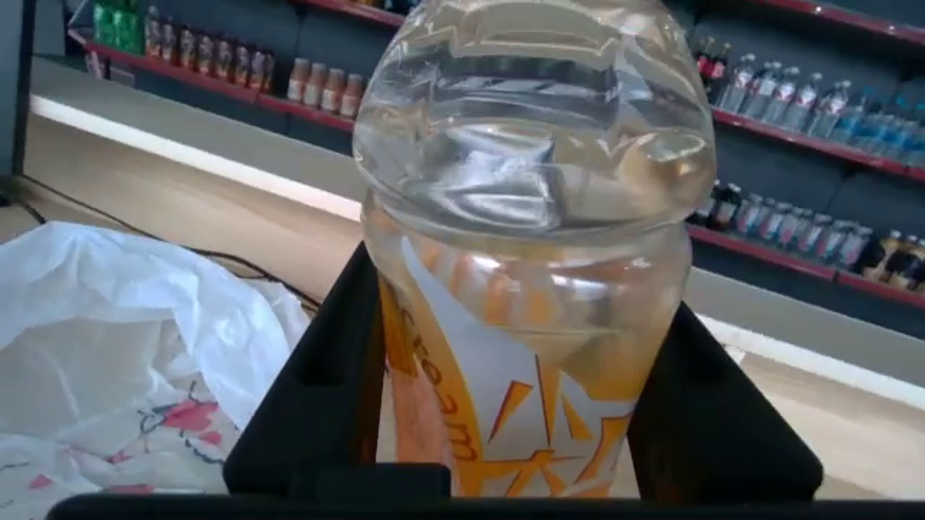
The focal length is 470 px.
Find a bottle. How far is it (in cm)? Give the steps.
Pixel: (798, 110)
Edges: (789, 128), (817, 73)
Size in the image = √((817 − 789)² + (128 − 73)²) = 62 px
Actual size ≈ 21.5 cm
Depth = focal length × actual size ÷ size in the image = 470 × 21.5 ÷ 62 = 163.0 cm
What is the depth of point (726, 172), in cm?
178.9
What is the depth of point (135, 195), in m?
0.597
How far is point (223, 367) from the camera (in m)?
0.407
